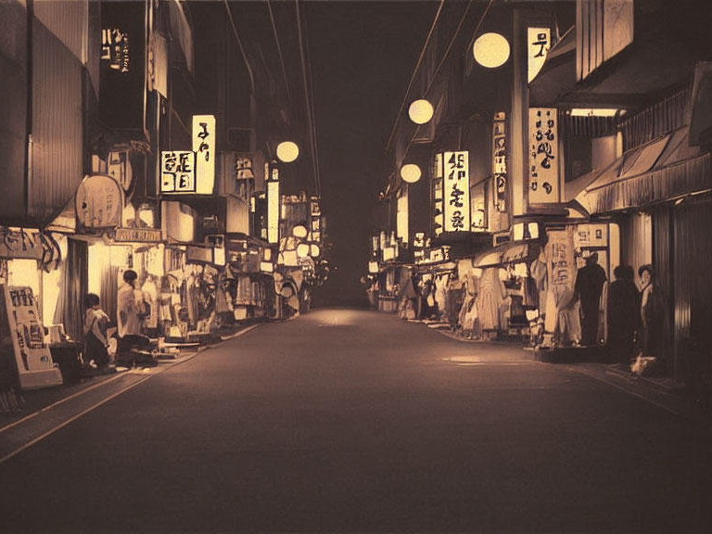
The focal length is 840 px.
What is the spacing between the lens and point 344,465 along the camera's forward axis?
8913 millimetres

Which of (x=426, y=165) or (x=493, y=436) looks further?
(x=426, y=165)

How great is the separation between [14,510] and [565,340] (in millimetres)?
18642

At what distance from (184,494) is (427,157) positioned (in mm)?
61242

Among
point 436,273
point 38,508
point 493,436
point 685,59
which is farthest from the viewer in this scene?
point 436,273

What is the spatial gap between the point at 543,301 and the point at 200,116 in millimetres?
16862

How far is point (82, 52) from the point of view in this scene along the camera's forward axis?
70.0 ft

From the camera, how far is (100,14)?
22.9 m

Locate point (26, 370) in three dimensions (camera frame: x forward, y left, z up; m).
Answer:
(16.19, 6.40, -2.01)

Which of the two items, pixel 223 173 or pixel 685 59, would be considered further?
pixel 223 173

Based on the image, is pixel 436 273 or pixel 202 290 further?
pixel 436 273

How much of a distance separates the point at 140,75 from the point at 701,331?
15305 mm

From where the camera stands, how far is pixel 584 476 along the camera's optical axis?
8.38m

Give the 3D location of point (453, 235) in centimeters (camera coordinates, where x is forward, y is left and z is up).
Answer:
(3855, -447, 142)

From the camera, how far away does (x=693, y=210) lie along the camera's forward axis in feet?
52.6

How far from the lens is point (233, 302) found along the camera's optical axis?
49.1 meters

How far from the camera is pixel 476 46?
2668 cm

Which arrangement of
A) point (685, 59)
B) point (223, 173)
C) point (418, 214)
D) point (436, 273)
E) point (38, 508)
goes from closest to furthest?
point (38, 508) → point (685, 59) → point (223, 173) → point (436, 273) → point (418, 214)

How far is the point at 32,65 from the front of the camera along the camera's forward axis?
17278mm

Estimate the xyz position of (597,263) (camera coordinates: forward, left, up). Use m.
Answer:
(22.93, -6.54, 0.09)

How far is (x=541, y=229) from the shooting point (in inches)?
961

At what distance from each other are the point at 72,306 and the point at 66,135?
13.6ft

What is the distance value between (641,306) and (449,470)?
12738 millimetres
